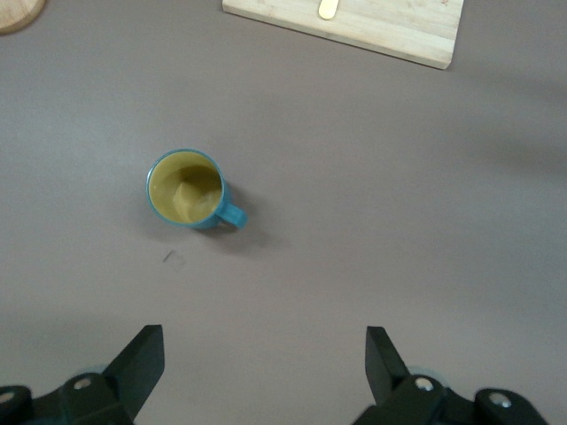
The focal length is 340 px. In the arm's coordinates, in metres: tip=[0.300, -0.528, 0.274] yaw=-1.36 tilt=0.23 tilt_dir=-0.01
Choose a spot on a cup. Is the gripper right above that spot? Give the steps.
Cup: at (186, 188)
Going straight down, the gripper lands at: (268, 293)
Offset right in the image ≈ -0.106 m
Offset up in the image ≈ 0.137 m
Image right, in the arm's axes = (cos(yaw), sin(yaw)) = (cos(-1.36), sin(-1.36)) = (0.209, -0.978)
Image up, in the arm's axes = (-sin(yaw), cos(yaw)) = (0.978, 0.209)
Move = offset right × image right + offset up × image up = -0.106 × (0.209, -0.978) + 0.137 × (0.978, 0.209) = (0.112, 0.132) m
New position = tip + move = (0.300, -0.528) + (0.112, 0.132) = (0.412, -0.396) m
Length of the move = √(0.112² + 0.132²) = 0.173 m
Lined up (within 0.02 m)? 0.173 ≥ 0.02, so no
